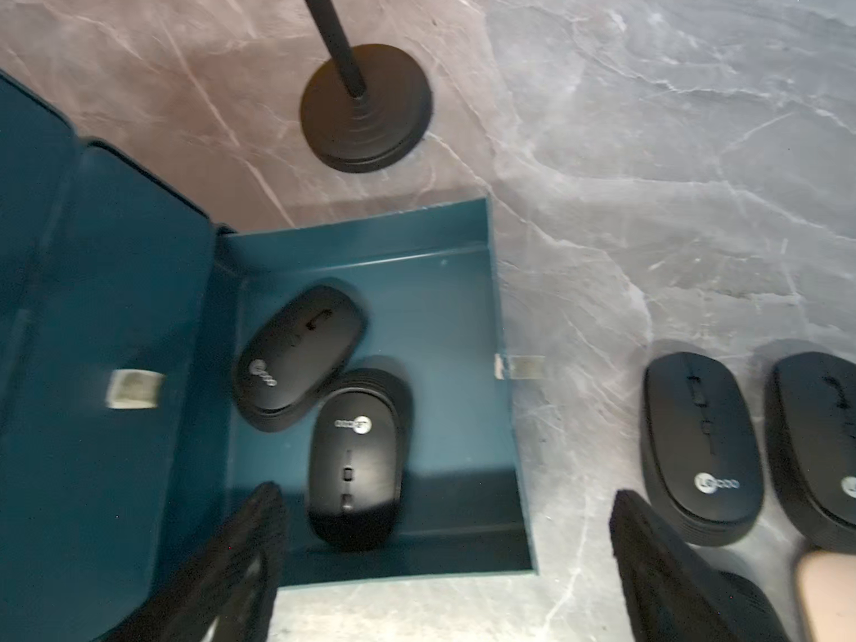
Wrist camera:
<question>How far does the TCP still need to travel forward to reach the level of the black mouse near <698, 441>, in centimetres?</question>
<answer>9.3 cm</answer>
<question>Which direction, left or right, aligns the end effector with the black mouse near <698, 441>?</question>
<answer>right</answer>
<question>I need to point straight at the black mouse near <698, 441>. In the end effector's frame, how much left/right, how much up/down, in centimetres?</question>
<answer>right 12.9 cm, then down 7.2 cm</answer>
